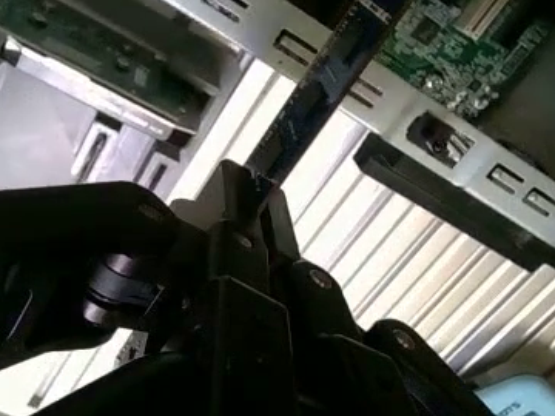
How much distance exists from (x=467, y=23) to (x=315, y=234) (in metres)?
0.149

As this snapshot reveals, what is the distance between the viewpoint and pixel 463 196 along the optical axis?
0.742ft

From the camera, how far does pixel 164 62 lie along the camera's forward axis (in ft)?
0.996

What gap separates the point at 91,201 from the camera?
0.103m

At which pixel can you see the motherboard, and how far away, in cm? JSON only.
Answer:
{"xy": [466, 30], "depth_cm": 31.5}

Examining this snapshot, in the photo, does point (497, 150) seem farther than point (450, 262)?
No

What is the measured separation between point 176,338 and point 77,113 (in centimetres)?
26.0

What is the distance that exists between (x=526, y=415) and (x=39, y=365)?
34.2 centimetres

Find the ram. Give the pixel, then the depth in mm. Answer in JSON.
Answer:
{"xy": [319, 90], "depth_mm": 145}

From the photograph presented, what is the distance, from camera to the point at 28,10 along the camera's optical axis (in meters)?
0.261

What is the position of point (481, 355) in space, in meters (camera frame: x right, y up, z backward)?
(0.145, -0.106, -0.447)

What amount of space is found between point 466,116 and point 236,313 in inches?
11.45

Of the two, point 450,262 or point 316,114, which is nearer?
point 316,114

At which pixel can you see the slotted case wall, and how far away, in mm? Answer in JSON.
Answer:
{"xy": [235, 5], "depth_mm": 157}

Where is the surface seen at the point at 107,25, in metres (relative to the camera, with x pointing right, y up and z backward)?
(-0.088, 0.094, -0.310)

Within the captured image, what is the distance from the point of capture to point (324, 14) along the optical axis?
17.8cm

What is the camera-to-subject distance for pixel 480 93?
34.5 centimetres

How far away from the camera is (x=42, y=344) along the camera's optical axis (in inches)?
3.80

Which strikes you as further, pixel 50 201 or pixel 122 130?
pixel 122 130

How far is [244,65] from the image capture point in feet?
1.095
